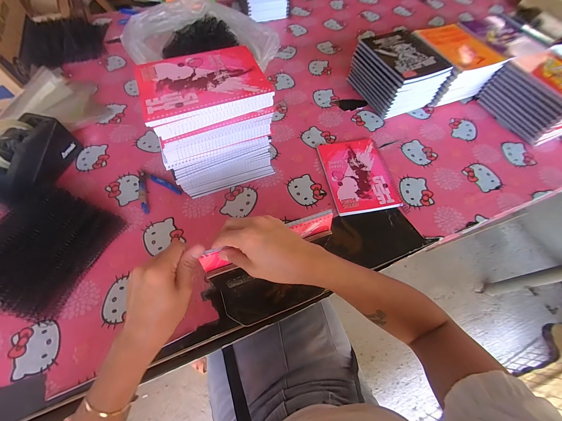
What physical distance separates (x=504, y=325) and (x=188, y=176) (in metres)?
1.865

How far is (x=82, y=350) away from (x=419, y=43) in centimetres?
100.0

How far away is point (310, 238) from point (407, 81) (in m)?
0.483

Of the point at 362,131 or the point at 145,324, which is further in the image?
the point at 362,131

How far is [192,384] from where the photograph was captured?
109.0cm

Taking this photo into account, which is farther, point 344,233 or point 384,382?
point 384,382

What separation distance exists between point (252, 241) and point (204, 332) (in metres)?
0.244

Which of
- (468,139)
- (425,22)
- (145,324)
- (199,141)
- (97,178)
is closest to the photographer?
(145,324)

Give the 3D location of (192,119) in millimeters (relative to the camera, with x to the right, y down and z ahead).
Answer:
(-140, -145, 376)

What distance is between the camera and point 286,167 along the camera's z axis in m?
0.580

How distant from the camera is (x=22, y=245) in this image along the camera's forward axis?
42.7 cm

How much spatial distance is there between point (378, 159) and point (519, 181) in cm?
34.2

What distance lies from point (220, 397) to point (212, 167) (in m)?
0.484

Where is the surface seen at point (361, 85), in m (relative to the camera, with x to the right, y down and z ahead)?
(0.236, -0.366, 0.695)

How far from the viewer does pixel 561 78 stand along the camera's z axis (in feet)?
1.913

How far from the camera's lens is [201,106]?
0.354m

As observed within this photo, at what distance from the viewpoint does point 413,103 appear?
0.652 meters

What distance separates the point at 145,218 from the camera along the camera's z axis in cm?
50.4

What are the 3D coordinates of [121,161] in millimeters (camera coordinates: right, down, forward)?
(-391, -121, 584)

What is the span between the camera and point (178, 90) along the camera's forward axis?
14.65 inches

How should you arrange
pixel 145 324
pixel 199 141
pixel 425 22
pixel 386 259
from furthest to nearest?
pixel 425 22, pixel 386 259, pixel 199 141, pixel 145 324

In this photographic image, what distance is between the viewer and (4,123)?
0.484 metres

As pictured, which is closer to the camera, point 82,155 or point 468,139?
point 82,155
